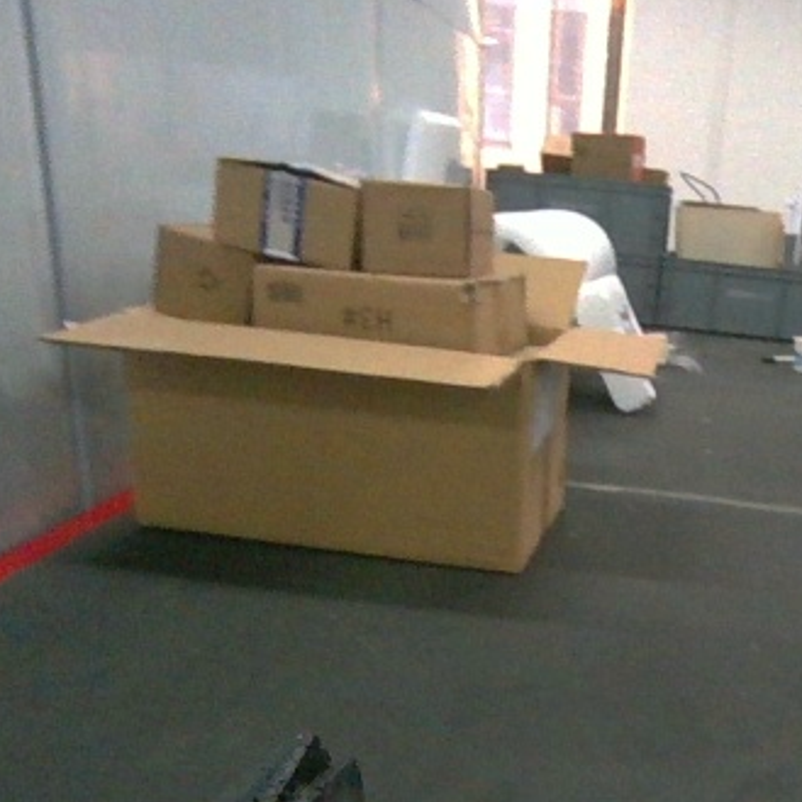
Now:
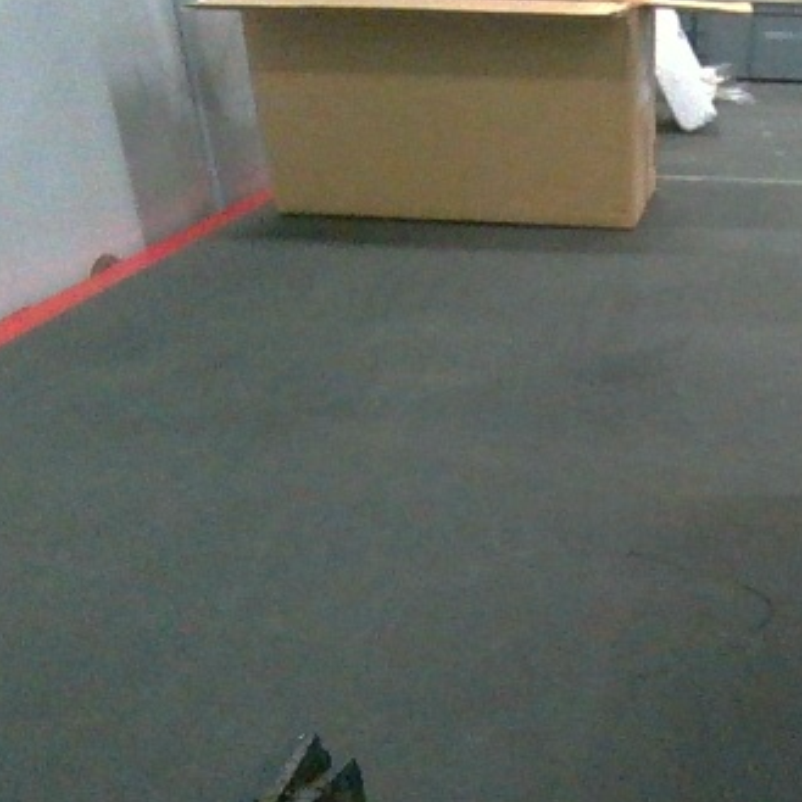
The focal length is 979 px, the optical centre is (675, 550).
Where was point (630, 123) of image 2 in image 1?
[519, 469]
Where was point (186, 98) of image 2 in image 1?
[59, 397]
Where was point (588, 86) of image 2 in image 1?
[477, 434]
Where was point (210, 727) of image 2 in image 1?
out of view
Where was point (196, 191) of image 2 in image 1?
[53, 497]
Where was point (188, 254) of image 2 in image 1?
[7, 592]
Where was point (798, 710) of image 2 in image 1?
out of view
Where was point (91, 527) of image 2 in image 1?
out of view
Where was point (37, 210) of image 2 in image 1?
out of view
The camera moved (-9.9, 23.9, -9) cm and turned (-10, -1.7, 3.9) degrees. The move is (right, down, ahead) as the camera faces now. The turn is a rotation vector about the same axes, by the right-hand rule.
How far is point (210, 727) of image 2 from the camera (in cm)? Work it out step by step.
In image 1: out of view, so can't triangulate
Estimated depth ≈ 41.7 cm
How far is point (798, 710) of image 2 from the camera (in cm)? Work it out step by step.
In image 1: out of view, so can't triangulate
Estimated depth ≈ 43.4 cm
